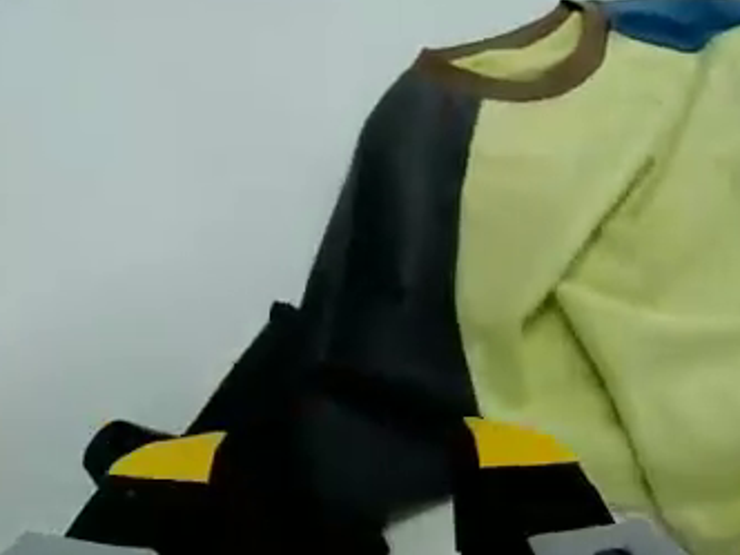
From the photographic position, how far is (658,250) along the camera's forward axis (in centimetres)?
18.3

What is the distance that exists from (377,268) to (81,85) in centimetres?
31.0

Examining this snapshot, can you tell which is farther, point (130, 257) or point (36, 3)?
point (36, 3)

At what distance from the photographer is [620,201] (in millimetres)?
196

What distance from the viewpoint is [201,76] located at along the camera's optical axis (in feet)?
0.941

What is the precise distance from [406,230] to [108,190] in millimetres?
183

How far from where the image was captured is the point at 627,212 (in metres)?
0.193

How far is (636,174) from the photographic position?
0.201 metres

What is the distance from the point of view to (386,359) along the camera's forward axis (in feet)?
0.562

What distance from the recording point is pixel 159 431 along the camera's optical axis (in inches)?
7.11

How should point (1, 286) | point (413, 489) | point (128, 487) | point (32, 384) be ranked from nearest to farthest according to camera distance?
1. point (128, 487)
2. point (413, 489)
3. point (32, 384)
4. point (1, 286)

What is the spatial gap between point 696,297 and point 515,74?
0.504ft

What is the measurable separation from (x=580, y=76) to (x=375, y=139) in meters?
0.127

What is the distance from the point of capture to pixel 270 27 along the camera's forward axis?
0.303 meters

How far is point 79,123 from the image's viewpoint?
0.288 m

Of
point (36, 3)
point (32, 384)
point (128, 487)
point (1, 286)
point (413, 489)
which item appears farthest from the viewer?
point (36, 3)

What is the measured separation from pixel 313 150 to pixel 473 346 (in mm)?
133

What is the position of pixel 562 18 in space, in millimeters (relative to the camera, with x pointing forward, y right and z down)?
(260, 133, -164)

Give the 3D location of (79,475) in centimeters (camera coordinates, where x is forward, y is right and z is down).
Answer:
(17.3, -12.8, 9.6)

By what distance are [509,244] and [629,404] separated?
84mm

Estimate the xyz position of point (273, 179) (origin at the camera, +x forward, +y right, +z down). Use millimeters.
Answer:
(235, -49, -50)

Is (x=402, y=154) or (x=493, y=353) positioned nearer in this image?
(x=493, y=353)

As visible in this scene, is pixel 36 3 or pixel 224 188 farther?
pixel 36 3
